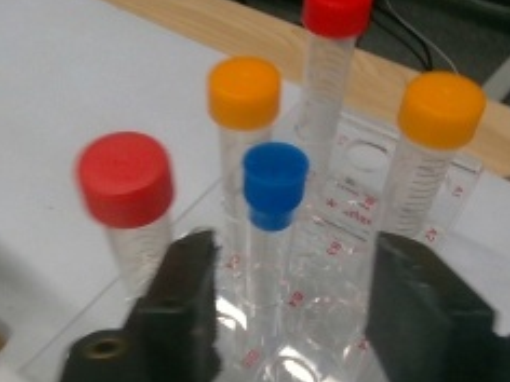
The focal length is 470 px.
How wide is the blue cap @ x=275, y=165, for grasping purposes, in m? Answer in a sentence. The real width of the blue cap @ x=275, y=165 is roughly 0.014 m.
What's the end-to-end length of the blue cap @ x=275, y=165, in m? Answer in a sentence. The maximum extent of the blue cap @ x=275, y=165 is roughly 0.022 m.
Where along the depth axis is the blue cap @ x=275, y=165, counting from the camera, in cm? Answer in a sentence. Relative to the camera, the blue cap @ x=275, y=165 sits at a depth of 11.3 cm.
